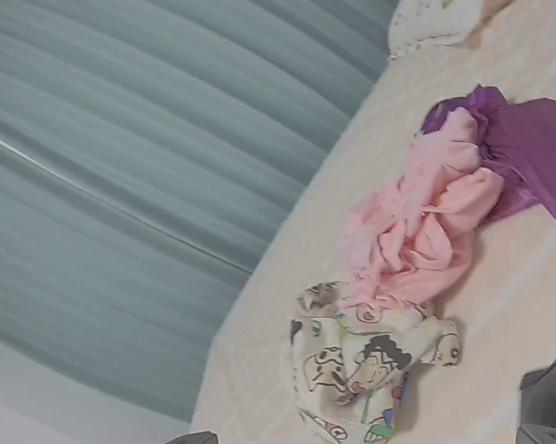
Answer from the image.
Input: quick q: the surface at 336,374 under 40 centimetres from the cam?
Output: Yes
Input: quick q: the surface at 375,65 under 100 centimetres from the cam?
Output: No
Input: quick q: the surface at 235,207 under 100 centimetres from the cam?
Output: No
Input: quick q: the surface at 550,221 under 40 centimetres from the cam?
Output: Yes
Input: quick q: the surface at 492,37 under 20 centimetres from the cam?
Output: No
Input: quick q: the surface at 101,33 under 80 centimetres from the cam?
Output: No
